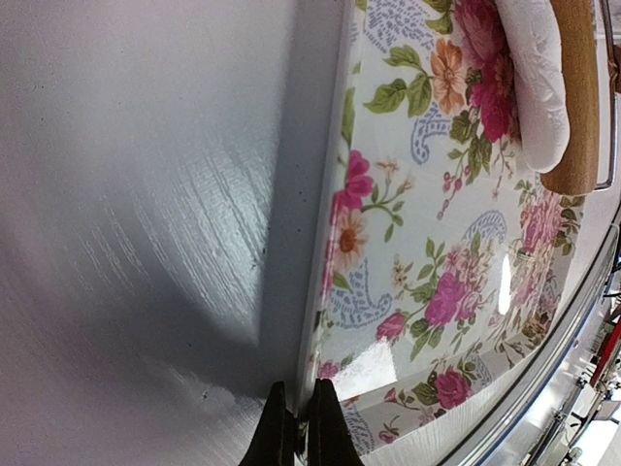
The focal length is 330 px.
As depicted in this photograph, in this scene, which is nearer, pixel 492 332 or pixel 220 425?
pixel 220 425

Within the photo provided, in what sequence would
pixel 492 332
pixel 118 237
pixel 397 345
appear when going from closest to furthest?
pixel 118 237
pixel 397 345
pixel 492 332

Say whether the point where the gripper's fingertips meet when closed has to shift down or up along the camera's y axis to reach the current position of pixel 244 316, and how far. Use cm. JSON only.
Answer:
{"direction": "up", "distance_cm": 2.8}

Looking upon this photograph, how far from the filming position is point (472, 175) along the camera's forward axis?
11.2cm

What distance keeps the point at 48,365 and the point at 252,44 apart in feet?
0.31

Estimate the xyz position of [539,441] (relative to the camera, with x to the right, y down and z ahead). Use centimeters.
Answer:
(63.0, 56.7, 58.8)

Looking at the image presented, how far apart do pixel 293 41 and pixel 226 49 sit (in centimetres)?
1.7

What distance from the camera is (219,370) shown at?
8.5 cm

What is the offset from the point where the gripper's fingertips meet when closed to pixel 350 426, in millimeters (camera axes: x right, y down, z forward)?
(19, 28, 21)

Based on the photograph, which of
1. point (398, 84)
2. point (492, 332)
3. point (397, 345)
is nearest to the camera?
point (398, 84)

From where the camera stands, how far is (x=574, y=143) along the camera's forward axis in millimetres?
103

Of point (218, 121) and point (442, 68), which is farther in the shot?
point (442, 68)

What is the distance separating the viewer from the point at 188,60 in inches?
2.44

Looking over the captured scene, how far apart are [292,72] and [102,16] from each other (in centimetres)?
4.6

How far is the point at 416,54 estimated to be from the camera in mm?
85

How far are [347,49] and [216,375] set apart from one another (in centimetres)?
9.5

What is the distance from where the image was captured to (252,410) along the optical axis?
3.73 inches

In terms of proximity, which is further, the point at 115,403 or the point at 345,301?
the point at 345,301

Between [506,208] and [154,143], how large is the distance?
0.467ft

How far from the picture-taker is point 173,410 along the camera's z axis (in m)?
0.08

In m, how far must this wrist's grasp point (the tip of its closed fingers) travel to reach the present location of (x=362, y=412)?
0.04

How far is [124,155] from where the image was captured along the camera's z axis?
0.201 ft

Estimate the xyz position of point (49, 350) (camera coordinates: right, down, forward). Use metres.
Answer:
(-0.062, 0.030, 0.061)

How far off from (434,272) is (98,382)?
11.5 centimetres

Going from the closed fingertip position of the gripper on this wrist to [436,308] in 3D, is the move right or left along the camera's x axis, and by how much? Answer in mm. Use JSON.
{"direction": "right", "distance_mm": 54}

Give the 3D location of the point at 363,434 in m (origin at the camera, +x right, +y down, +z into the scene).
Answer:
(0.025, 0.084, 0.115)

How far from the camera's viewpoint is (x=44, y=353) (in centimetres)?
6.0
